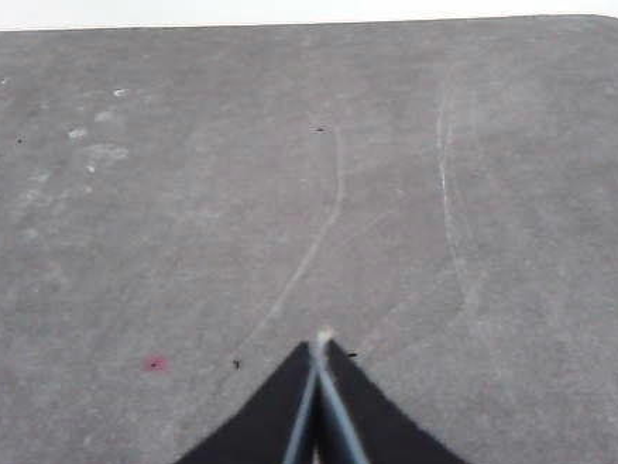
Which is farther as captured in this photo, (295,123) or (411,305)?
(295,123)

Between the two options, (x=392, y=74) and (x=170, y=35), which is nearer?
(x=392, y=74)

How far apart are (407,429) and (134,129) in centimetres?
44.8

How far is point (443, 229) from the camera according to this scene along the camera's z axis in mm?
379

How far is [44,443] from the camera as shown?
0.258 metres

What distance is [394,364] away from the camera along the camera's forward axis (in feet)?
0.954

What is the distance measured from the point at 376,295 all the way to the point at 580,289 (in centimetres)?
10.7

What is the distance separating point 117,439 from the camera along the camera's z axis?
0.851 feet

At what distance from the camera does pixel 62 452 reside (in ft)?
0.835

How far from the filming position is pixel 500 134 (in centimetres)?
48.4

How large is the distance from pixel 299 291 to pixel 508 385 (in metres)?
0.114

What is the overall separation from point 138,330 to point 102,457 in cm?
7.1

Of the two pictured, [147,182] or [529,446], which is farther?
[147,182]

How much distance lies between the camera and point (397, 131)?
19.36 inches

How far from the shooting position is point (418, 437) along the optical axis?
0.089 metres

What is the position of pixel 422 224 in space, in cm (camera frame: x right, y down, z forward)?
(6.9, -0.4, 38.4)

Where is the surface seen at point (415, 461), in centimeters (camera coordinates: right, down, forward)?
(1.4, 3.0, 8.3)

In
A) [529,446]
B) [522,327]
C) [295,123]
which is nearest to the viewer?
[529,446]

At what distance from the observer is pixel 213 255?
36.1 cm

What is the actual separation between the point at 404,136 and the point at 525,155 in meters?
0.090

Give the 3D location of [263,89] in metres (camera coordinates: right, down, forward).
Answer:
(-0.041, -0.126, 0.564)

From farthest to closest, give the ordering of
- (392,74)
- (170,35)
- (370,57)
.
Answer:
(170,35), (370,57), (392,74)

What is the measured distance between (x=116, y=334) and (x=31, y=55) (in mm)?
445
